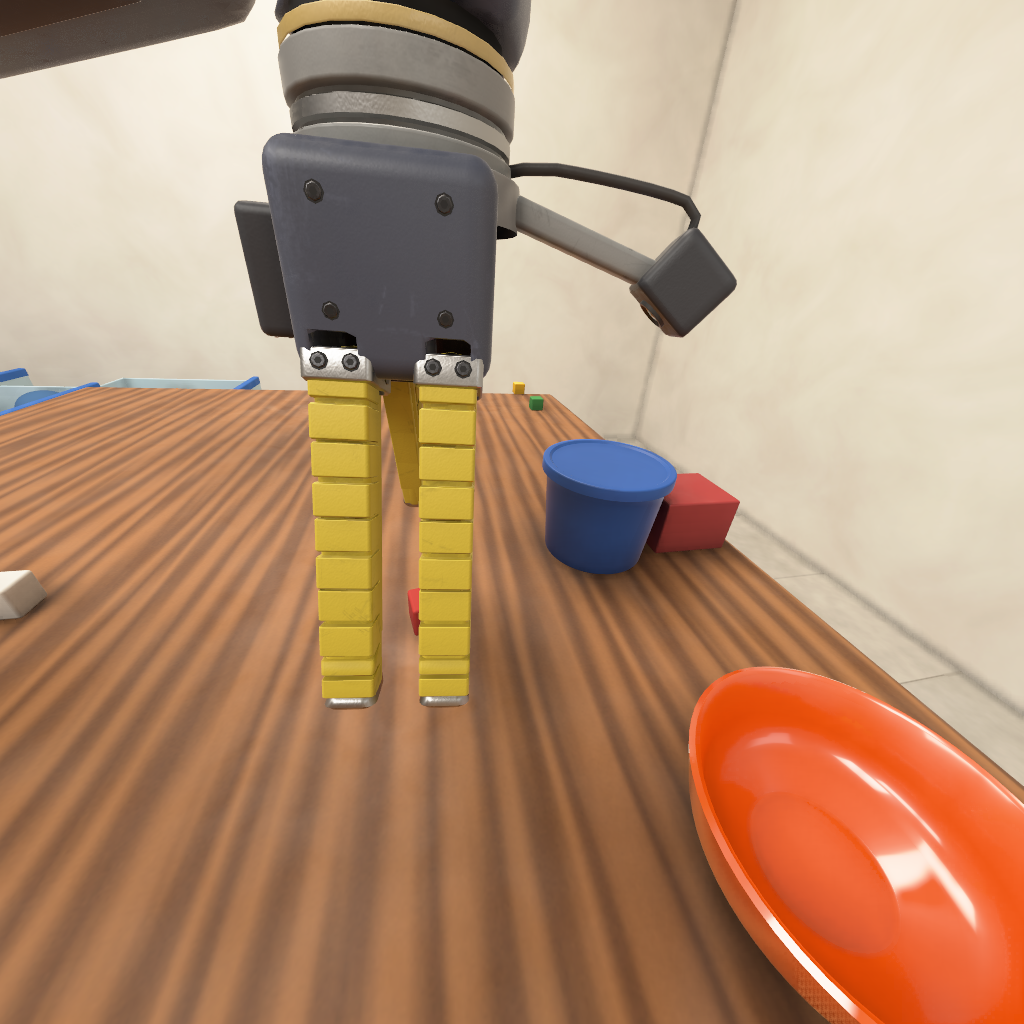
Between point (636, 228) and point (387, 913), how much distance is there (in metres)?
3.015

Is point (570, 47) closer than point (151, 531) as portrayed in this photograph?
No

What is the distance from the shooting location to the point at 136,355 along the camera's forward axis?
2.151m

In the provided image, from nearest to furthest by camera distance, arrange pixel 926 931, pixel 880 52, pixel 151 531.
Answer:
pixel 926 931, pixel 151 531, pixel 880 52

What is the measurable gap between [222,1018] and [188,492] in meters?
0.393

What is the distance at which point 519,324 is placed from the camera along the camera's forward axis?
2497 mm

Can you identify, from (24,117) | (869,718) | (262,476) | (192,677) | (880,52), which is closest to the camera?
(869,718)

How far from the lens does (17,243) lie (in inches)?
72.50

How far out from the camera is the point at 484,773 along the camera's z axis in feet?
0.595

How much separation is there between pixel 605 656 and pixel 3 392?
281.4 centimetres

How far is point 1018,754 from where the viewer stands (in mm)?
1029

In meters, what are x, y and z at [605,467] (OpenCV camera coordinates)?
(0.073, -0.035, 0.303)

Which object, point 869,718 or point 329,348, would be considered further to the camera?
point 869,718

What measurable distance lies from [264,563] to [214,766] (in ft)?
0.509

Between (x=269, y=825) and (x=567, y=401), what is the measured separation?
2.870 m

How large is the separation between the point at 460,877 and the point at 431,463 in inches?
6.23

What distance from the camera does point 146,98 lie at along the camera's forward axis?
1.707 m

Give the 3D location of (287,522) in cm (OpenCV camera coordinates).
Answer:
(-20.2, 0.9, 35.0)

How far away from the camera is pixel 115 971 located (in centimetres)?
12.4

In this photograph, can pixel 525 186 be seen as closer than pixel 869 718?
No

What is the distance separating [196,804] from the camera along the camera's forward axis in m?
0.164

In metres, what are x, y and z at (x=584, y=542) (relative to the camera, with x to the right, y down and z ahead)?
(0.056, 0.023, 0.300)

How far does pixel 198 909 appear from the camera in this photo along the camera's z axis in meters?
0.137
